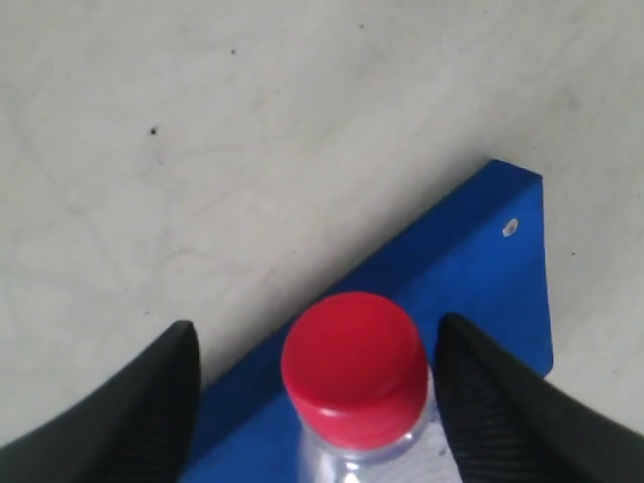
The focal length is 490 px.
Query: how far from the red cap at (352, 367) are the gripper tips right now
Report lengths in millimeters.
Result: Approx. 18mm.
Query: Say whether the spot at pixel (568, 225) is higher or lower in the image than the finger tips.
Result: Higher.
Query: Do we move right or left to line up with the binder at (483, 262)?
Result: Right.
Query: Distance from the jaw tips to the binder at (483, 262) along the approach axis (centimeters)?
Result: Approx. 6.8cm.
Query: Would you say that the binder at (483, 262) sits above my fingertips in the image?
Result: Yes.
